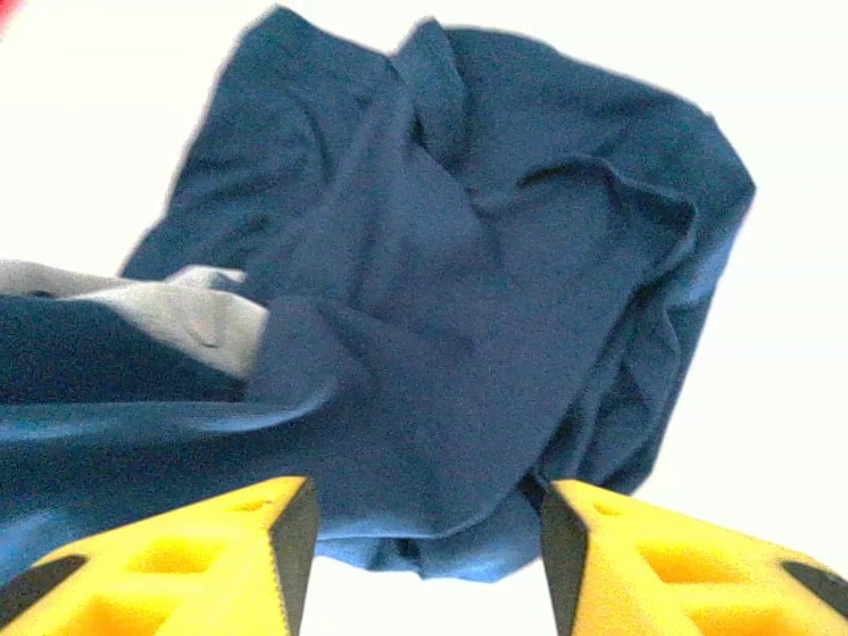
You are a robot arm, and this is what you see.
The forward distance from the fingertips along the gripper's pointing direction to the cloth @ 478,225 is 21.8 centimetres.
